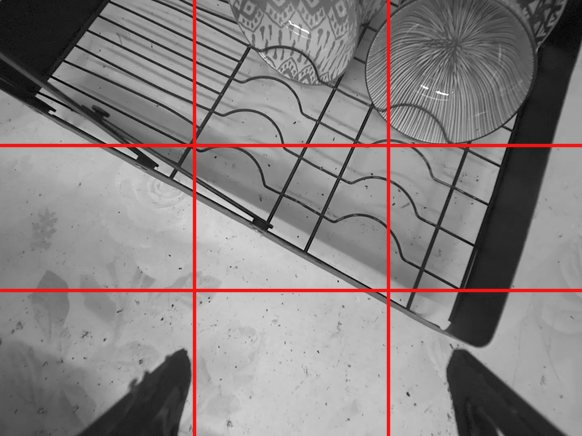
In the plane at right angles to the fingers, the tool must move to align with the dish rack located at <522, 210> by one hundred thirty-eight millimetres right and eleven millimetres up.
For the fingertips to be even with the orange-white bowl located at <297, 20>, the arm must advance two hundred thirty-seven millimetres.
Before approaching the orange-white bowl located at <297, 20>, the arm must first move eighteen millimetres left and one hundred thirty millimetres up.
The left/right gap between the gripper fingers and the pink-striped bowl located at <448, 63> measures one hundred thirteen millimetres right.
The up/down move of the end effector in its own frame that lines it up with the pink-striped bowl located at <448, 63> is ninety-five millimetres up.
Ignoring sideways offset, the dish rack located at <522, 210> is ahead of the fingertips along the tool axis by ninety-six millimetres.
